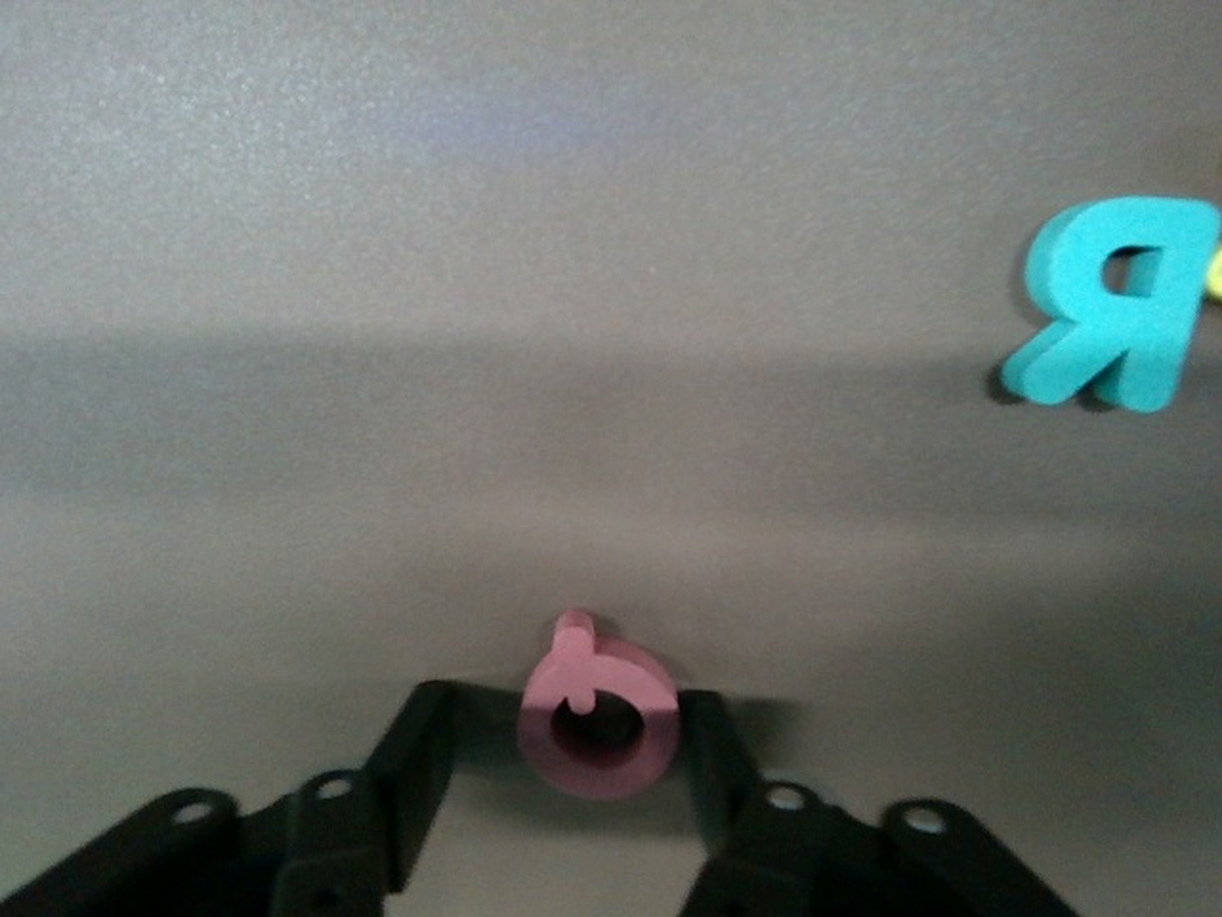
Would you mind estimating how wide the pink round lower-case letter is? 0.032 m.
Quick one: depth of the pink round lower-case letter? 0.144 m.
